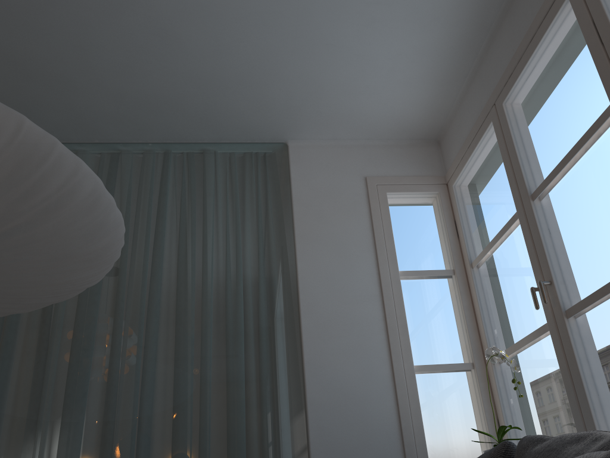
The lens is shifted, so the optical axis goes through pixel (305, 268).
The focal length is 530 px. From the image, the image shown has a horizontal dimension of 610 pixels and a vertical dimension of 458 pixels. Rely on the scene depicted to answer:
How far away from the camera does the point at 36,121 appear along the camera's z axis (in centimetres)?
289

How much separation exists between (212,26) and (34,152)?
56.3 inches

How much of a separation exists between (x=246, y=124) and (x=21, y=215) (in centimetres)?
185

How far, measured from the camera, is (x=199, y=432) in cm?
246

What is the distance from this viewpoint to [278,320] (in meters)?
2.72

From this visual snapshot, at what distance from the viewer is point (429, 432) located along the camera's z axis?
28334 millimetres

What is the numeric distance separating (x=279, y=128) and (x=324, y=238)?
2.33 ft

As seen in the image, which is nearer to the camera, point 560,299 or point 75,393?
point 560,299

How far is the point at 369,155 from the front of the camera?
3218mm

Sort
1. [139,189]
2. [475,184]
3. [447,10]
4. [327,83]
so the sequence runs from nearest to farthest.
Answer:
1. [447,10]
2. [327,83]
3. [139,189]
4. [475,184]

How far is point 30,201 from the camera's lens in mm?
1336

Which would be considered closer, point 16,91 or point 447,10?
point 447,10

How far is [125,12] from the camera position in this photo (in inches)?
91.0

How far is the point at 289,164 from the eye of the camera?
3143mm

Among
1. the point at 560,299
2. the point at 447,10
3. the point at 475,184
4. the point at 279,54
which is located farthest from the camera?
the point at 475,184

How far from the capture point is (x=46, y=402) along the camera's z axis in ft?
8.05

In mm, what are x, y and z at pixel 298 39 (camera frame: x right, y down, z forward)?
(-30, -1091, 2511)

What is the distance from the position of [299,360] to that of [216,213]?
3.13ft

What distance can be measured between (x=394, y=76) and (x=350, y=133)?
492 mm

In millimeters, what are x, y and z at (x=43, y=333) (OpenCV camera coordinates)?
(-1284, 316, 2590)

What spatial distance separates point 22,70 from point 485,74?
2.28 meters

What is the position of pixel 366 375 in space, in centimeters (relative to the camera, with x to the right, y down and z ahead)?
(31, 54, 264)

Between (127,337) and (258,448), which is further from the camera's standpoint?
(127,337)
